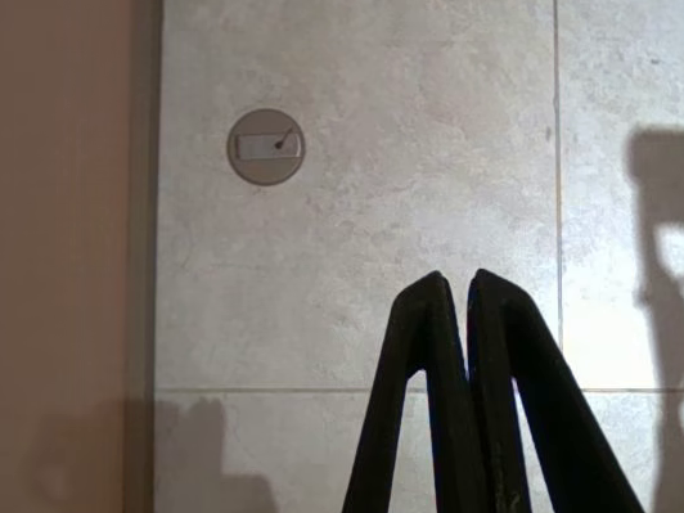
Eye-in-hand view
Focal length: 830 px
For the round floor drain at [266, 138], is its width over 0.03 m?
Yes
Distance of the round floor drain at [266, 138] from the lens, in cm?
63.1 cm
